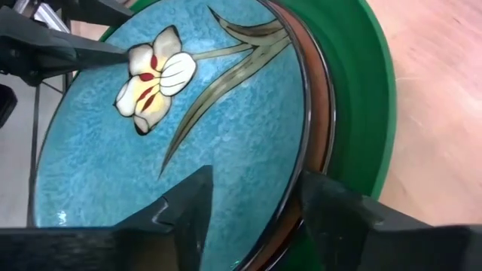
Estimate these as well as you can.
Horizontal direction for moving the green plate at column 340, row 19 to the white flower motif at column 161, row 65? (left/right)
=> Left.
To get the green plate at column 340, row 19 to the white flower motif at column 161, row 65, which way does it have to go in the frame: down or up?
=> Down.
